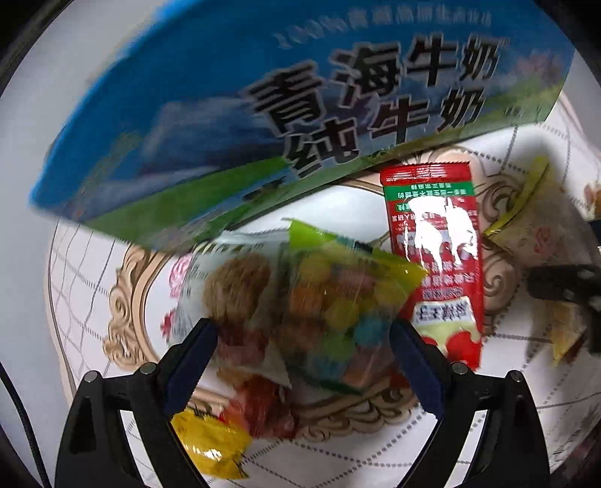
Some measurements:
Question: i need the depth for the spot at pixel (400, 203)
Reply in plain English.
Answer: In camera coordinates, the spot at pixel (400, 203) has a depth of 0.105 m.

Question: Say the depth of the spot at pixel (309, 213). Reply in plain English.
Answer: Relative to the camera, the spot at pixel (309, 213) sits at a depth of 0.119 m.

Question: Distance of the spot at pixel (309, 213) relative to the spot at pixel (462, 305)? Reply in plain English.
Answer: The spot at pixel (309, 213) lies at a distance from the spot at pixel (462, 305) of about 0.092 m.

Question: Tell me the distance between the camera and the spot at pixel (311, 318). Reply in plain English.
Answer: The depth of the spot at pixel (311, 318) is 0.100 m.

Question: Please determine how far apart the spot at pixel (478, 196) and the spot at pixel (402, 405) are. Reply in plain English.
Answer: The straight-line distance between the spot at pixel (478, 196) and the spot at pixel (402, 405) is 0.118 m.

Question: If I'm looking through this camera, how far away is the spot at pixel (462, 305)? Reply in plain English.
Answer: From the viewpoint of this photo, the spot at pixel (462, 305) is 0.091 m away.

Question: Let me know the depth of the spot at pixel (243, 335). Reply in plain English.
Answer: From the lens, the spot at pixel (243, 335) is about 0.104 m away.

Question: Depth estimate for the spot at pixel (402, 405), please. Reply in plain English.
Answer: The spot at pixel (402, 405) sits 0.097 m from the camera.

